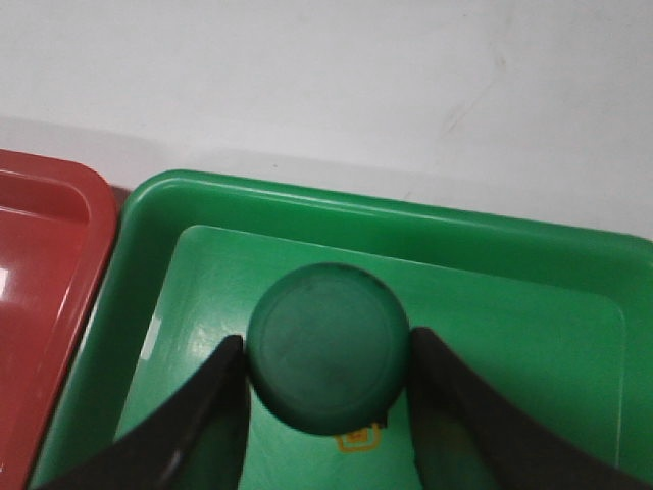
> Find the distance between pixel (411, 291) and the camera. Write numbers in words.
Two hundred thirty-six millimetres
> How far is pixel (434, 67) from me, looking through this camera? Write numbers in words.
Two hundred seventy-one millimetres
> Range to pixel (433, 110)? Write numbers in words.
Two hundred sixty-three millimetres
> With pixel (248, 259) as zero, what's the depth of pixel (120, 76)? Write numbers in words.
Fifty millimetres
> For this image, determine the depth of pixel (301, 161). Write numbers in words.
Two hundred sixty-five millimetres
> Is pixel (521, 25) more distant from the camera than 100 millimetres?
Yep
> I'd like to know the distance between pixel (434, 67) and pixel (521, 25). Write numbers in words.
Fifty-two millimetres
> Find the real distance, not the image one, between pixel (301, 161) and pixel (411, 291). Write numbers in words.
Eighty-nine millimetres
